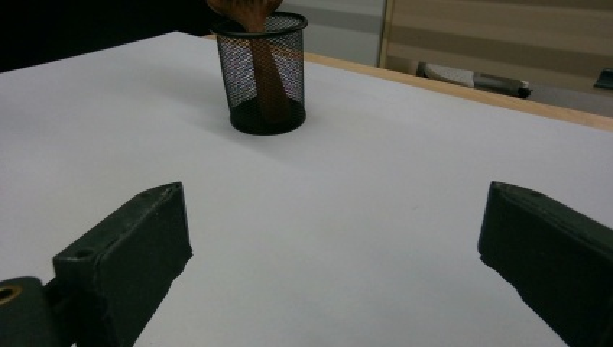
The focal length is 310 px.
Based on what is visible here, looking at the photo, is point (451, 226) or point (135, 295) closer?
point (135, 295)

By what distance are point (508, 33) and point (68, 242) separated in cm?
144.7

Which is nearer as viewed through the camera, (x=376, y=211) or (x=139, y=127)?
(x=376, y=211)

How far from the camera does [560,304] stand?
0.239 feet

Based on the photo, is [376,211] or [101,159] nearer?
[376,211]

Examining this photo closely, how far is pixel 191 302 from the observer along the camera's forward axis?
171 millimetres

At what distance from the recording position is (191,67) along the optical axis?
47.6cm

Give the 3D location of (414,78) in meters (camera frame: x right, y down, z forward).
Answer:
(0.168, -0.147, 0.480)

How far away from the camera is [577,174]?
0.264m

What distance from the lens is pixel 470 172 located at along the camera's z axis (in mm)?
266

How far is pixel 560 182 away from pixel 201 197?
0.289m

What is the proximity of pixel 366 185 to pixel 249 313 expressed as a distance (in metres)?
0.133

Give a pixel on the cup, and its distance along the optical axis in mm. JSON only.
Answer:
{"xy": [263, 74], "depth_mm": 283}

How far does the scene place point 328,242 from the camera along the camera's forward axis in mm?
206

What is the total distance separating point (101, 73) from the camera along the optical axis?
45.5 cm

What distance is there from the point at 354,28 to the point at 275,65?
4.364 ft

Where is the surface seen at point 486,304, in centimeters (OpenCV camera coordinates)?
(10.0, 7.1, 17.1)

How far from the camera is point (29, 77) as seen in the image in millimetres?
438
